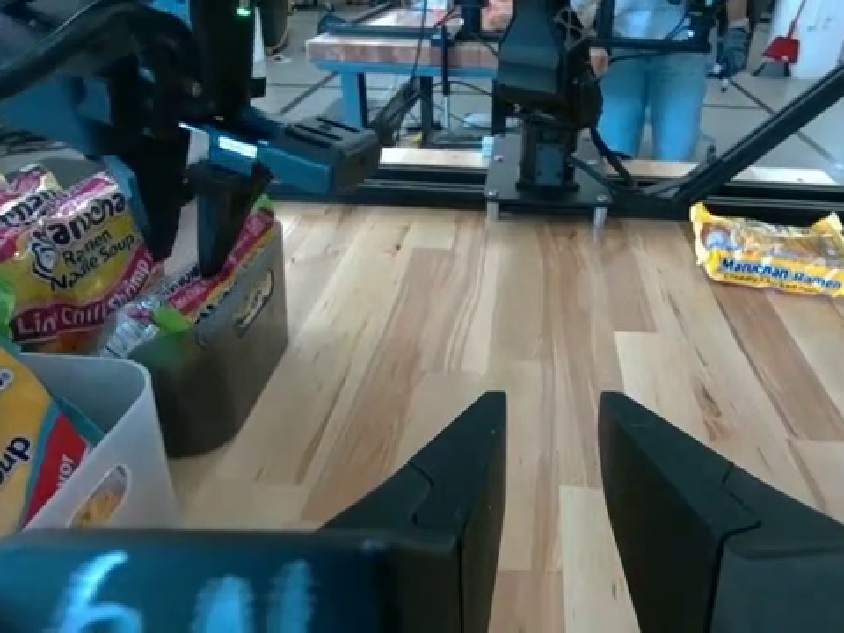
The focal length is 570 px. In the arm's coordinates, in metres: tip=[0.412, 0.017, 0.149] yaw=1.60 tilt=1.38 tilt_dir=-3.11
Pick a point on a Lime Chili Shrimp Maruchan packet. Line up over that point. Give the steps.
Lime Chili Shrimp Maruchan packet: at (18, 445)
Where the gripper would land: below the image
Gap right in the image: about -0.187 m
Gap up in the image: about 0.067 m
Image right, in the arm's axes = (cos(yaw), sin(yaw)) = (cos(1.60), sin(1.60)) = (-0.029, 1.000)
Image up, in the arm's axes = (-sin(yaw), cos(yaw)) = (-1.000, -0.029)
Move = gap right * image right + gap up * image up = -0.187 * (-0.029, 1.000) + 0.067 * (-1.000, -0.029) = (-0.062, -0.189) m
New position = tip + move = (0.412, 0.017) + (-0.062, -0.189) = (0.350, -0.172) m
Distance to move = sqrt((-0.062)^2 + (-0.189)^2) = 0.199 m
Already lined up (within 0.02 m)? 0.199 >= 0.02, so no
